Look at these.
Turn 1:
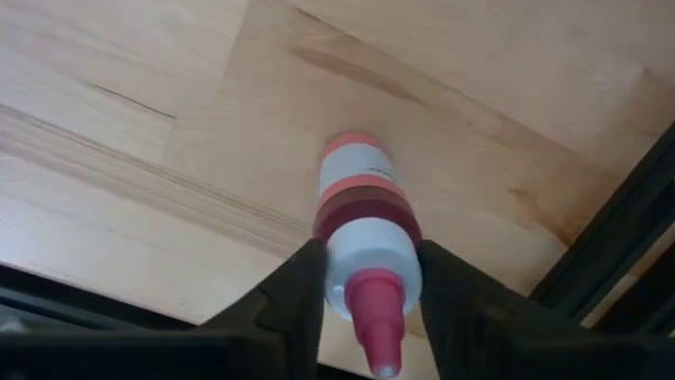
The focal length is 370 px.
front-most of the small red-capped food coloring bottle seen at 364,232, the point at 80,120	the small red-capped food coloring bottle seen at 364,232
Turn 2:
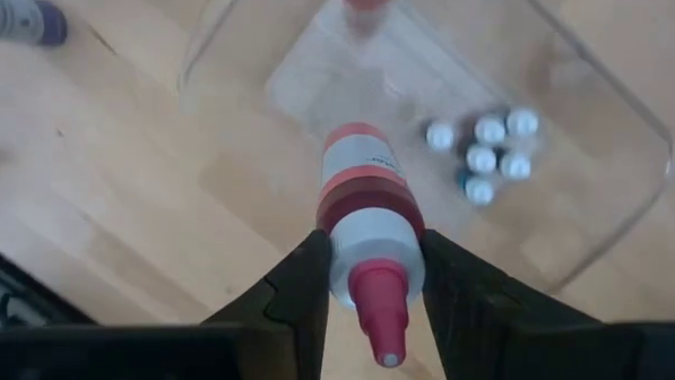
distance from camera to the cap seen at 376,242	94 mm
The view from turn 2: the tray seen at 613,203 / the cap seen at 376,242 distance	294 mm
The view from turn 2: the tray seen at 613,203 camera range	294 mm
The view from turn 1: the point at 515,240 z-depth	202 mm
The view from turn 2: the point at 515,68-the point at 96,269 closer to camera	the point at 515,68
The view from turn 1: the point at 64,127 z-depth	168 mm
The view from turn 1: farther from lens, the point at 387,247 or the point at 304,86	the point at 304,86
